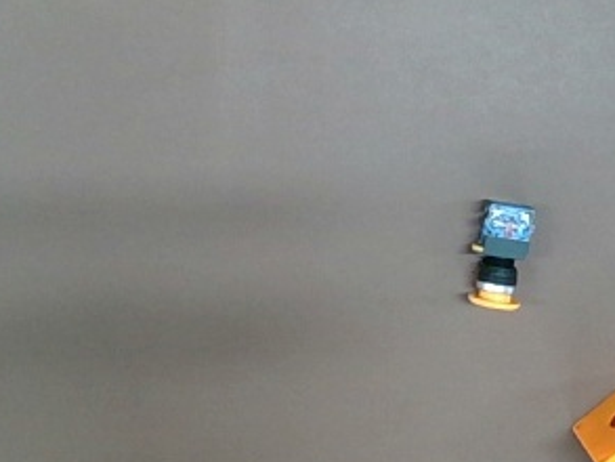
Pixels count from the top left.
1. what depth is the button at
(in inches)
22.6 inches.
2. I want to know how far point column 166, row 385 is from the camera. (in inches)
25.1 inches.
